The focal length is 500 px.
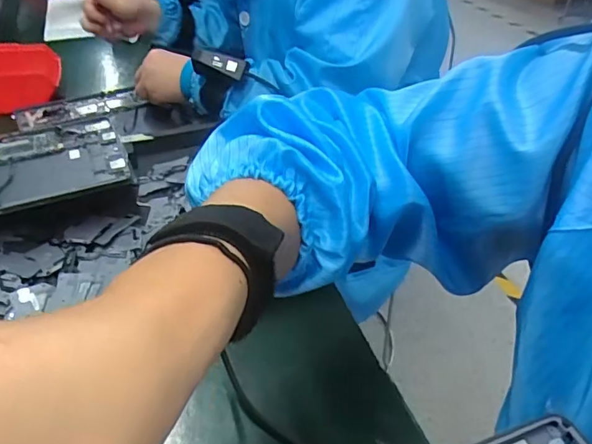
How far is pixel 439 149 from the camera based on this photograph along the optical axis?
0.925 ft

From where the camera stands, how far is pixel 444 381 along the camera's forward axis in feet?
4.20

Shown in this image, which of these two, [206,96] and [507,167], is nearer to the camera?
[507,167]

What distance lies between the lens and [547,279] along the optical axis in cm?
25.2

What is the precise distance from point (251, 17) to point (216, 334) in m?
0.64

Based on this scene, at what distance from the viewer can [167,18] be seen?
2.661 feet

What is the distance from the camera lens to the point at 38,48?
0.80 metres

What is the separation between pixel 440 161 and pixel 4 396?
0.23 meters

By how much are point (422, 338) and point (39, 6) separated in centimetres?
121.9

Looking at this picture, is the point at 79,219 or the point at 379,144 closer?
the point at 379,144

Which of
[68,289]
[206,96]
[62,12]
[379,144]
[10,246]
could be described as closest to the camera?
[379,144]

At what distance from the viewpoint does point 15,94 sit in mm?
732

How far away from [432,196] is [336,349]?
19.3cm

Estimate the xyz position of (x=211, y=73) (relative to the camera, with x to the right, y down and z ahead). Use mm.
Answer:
(-108, -190, 632)

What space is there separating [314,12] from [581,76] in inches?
15.47

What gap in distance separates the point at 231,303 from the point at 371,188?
5.54 inches

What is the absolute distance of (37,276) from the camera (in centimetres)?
46.5

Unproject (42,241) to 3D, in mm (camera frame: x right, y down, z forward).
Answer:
(-260, 20, 512)

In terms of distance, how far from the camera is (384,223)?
30.5 centimetres

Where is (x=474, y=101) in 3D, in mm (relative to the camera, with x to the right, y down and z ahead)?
(97, -66, 270)

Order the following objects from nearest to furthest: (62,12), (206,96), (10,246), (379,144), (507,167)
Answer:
1. (507,167)
2. (379,144)
3. (10,246)
4. (206,96)
5. (62,12)

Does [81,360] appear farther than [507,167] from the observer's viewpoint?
No

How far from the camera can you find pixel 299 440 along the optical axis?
0.38 meters
